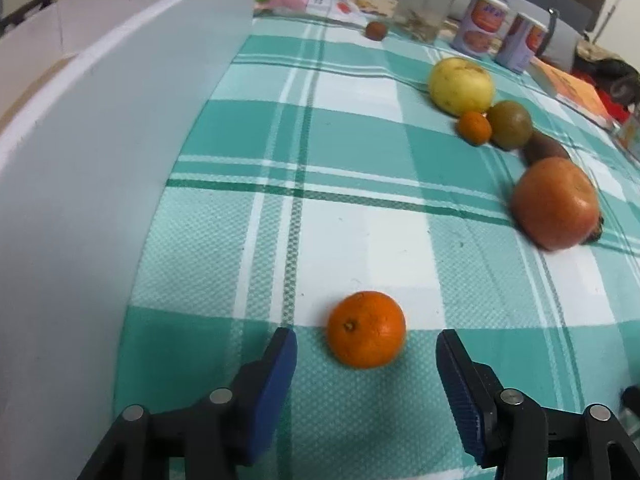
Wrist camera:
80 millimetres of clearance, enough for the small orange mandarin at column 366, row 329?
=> Yep.
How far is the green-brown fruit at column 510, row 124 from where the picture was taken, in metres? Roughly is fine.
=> Close to 0.25 metres.
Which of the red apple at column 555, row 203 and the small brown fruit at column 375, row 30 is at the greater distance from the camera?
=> The farther one is the small brown fruit.
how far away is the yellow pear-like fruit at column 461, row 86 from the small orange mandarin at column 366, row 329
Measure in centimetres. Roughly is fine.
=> 24 centimetres
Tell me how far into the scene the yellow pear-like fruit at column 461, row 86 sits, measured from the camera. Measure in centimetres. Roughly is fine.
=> It's roughly 25 centimetres from the lens.
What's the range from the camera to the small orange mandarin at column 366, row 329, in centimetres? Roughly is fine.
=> Its depth is about 12 centimetres.
